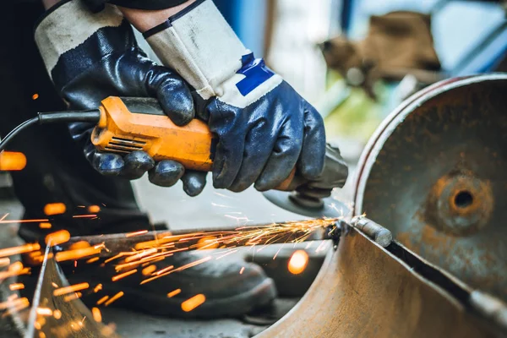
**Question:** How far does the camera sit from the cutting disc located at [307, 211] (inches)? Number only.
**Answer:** 34.9

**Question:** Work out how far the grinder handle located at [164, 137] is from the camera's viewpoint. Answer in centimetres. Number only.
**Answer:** 71.3

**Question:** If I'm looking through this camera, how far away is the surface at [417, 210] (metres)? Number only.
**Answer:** 0.861

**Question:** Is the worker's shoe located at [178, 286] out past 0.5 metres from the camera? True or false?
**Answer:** True

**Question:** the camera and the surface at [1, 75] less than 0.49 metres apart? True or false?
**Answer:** False

